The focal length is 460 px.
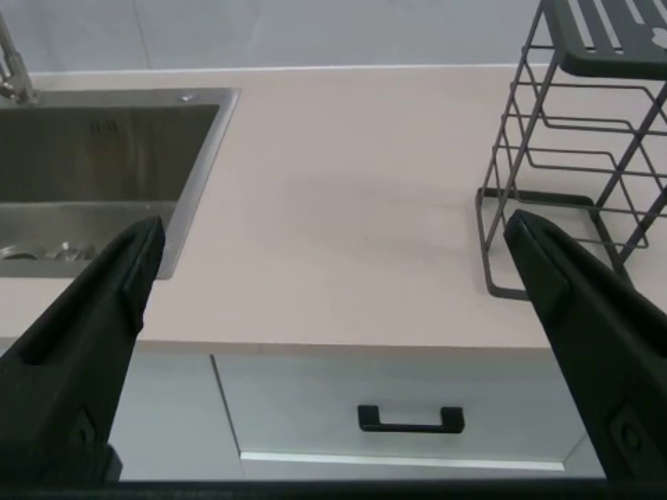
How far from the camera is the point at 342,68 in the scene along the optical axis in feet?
2.542

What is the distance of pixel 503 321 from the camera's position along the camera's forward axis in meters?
0.363

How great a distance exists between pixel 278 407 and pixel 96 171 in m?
0.516

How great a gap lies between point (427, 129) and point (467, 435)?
373mm

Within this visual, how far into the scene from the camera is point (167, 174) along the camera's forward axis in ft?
2.338

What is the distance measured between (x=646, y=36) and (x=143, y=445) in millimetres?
579

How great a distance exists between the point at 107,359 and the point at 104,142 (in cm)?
70.1

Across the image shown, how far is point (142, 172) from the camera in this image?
71.5 centimetres

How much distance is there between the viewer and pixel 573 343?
0.102 meters

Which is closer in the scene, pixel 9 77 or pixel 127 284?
pixel 127 284

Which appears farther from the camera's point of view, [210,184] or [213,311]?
[210,184]

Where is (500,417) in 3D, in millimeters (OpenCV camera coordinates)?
(160, 161, 445)

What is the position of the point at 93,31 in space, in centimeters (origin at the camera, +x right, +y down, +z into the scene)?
(-39.4, -35.9, 72.2)

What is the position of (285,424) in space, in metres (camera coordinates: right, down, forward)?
(-0.049, 0.177, 0.456)

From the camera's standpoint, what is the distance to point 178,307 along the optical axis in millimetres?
364

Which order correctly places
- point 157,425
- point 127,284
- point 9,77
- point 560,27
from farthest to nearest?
1. point 9,77
2. point 157,425
3. point 560,27
4. point 127,284

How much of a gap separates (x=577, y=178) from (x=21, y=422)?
1.870ft

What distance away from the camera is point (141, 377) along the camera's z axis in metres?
0.404

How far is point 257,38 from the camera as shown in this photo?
29.27 inches

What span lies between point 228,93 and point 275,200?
295 millimetres

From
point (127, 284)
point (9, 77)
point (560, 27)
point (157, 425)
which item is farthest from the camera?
point (9, 77)

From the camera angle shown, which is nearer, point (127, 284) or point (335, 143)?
point (127, 284)

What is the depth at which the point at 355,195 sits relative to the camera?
49.0 cm
